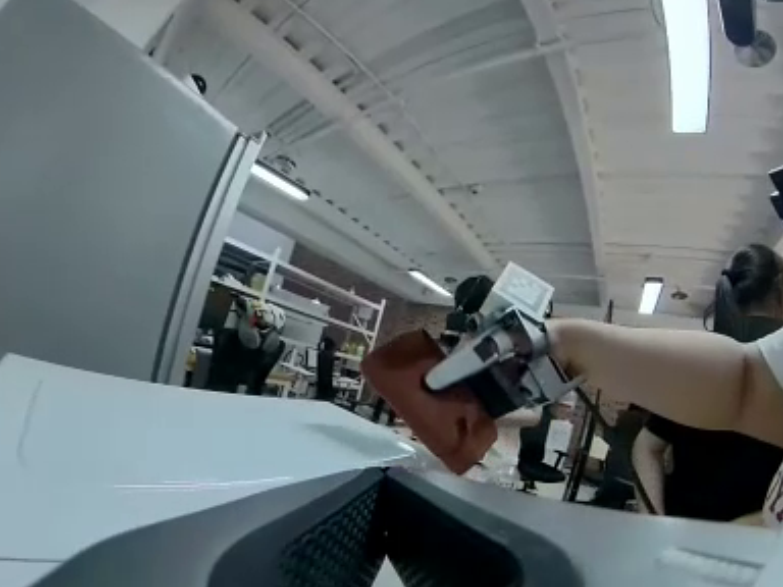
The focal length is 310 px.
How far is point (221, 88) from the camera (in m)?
2.094
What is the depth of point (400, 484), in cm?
9.4
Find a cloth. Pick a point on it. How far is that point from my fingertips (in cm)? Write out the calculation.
Where the fingertips would meet: pixel (397, 465), depth ≈ 11.0 cm
Cloth: pixel (414, 398), depth ≈ 30.3 cm
Ahead = object depth - fingertip depth = 30.3 - 11.0 = 19.3 cm
Right of the fingertips ≈ 3.1 cm
Down from the fingertips ≈ 2.2 cm
Distance = √(ahead² + right² + down²) = √(19.3² + 3.1² + 2.2²) = 19.7 cm
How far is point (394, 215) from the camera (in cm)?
367.7
